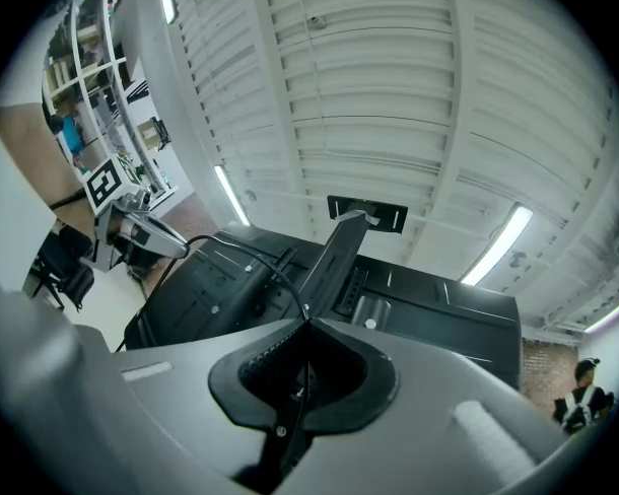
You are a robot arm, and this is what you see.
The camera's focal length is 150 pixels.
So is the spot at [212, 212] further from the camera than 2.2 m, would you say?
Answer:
yes
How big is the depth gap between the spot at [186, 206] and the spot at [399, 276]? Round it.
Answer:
roughly 4.6 m
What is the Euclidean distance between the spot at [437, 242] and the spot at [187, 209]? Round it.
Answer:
roughly 7.1 m
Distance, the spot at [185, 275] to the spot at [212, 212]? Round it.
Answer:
roughly 2.9 m
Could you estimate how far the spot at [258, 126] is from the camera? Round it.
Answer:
roughly 1.5 m
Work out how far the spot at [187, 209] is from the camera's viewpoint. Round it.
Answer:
roughly 4.8 m
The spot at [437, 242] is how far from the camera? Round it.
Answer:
roughly 1.4 m
